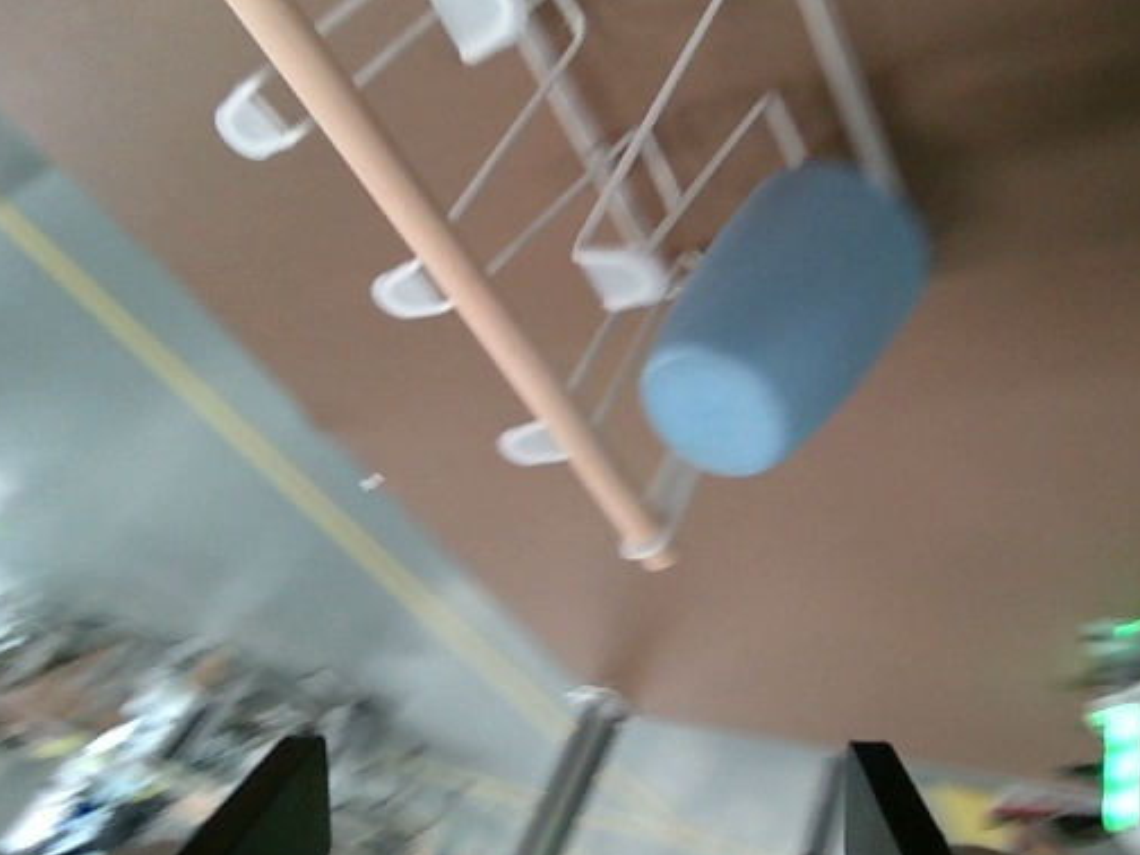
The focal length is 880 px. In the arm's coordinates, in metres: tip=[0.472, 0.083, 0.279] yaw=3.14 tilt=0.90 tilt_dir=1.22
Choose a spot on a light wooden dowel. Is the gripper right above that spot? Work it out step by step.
Light wooden dowel: pixel (586, 453)
Spot straight below the gripper: (906, 41)
Gap right in the picture: about -0.056 m
Gap up in the picture: about -0.070 m
Picture right, in the arm's axes = (cos(yaw), sin(yaw)) = (cos(3.14), sin(3.14)) = (-1.000, 0.002)
Picture up, in the arm's axes = (-sin(yaw), cos(yaw)) = (-0.002, -1.000)
Move = gap right * picture right + gap up * picture up = -0.056 * (-1.000, 0.002) + (-0.070) * (-0.002, -1.000) = (0.056, 0.070) m
Target = tip + move = (0.472, 0.083) + (0.056, 0.070) = (0.528, 0.153) m
Length of the move = sqrt(0.056^2 + 0.070^2) = 0.090 m
Lined up (within 0.02 m)? 0.090 >= 0.02, so no
